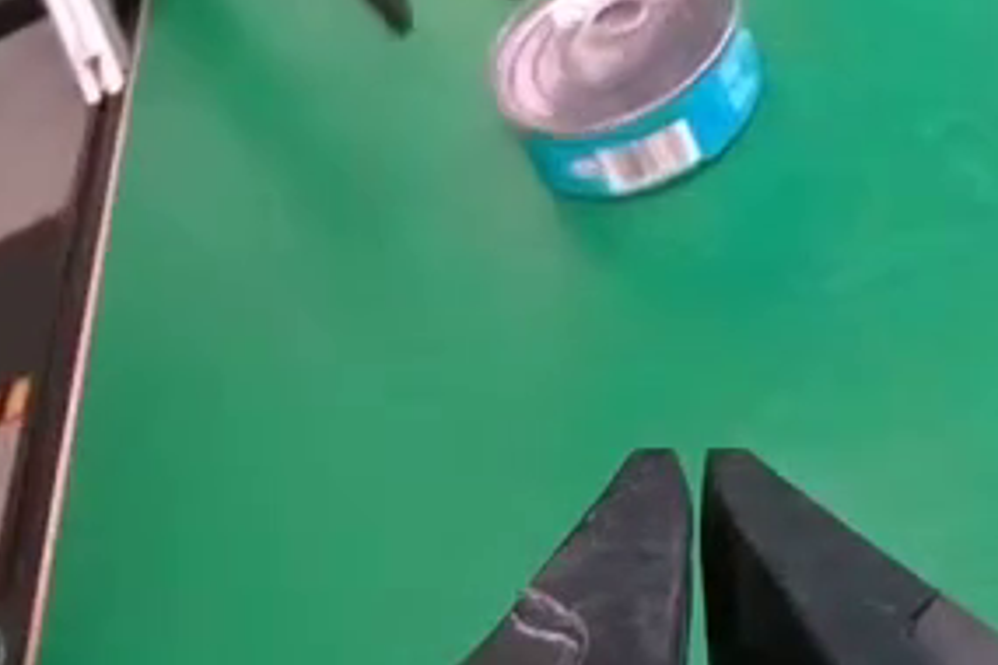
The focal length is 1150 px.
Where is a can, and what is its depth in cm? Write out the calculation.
Location: (628, 78)
Edges: (510, 121), (744, 28)
Apparent size = √((744 − 510)² + (121 − 28)²) = 252 px
Real size ≈ 7.7 cm
Distance from the camera = focal length × real size ÷ apparent size = 1150 × 7.7 ÷ 252 = 35.1 cm
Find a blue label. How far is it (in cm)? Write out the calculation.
Location: (604, 166)
Edges: (549, 185), (761, 77)
Apparent size = √((761 − 549)² + (185 − 77)²) = 238 px
Real size ≈ 7.4 cm
Distance from the camera = focal length × real size ÷ apparent size = 1150 × 7.4 ÷ 238 = 35.8 cm
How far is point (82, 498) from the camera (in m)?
0.37
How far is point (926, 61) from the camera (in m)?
0.35
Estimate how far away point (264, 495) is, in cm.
34.3
